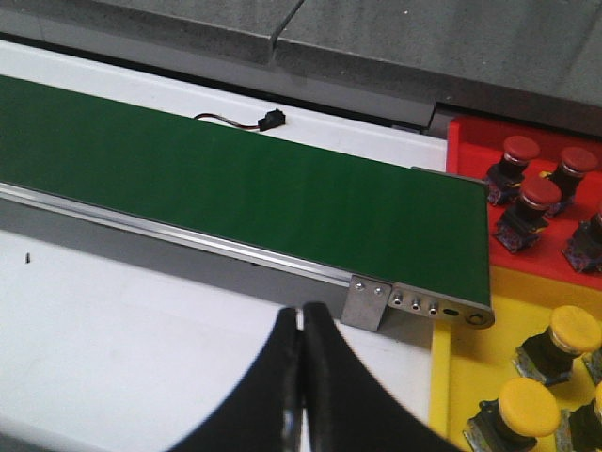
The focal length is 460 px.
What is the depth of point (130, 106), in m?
0.51
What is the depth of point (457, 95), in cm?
58.5
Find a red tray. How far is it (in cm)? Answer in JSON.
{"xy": [475, 138], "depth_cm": 61.7}
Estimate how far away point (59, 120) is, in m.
0.48
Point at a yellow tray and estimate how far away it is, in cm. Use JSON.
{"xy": [473, 366], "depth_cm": 39.5}
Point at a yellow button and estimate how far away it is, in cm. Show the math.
Position in the image: (530, 410)
Endpoints: (499, 406), (558, 406)
Size in the image = 558 − 499 = 59 px
Real size ≈ 3.8 cm
Distance = focal length × real size ÷ size in the image = 460 × 3.8 ÷ 59 = 29.6 cm
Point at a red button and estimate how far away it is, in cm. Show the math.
Position in the image: (521, 148)
Endpoints: (504, 148), (539, 148)
Size in the image = 539 − 504 = 35 px
Real size ≈ 3.7 cm
Distance = focal length × real size ÷ size in the image = 460 × 3.7 ÷ 35 = 48.6 cm
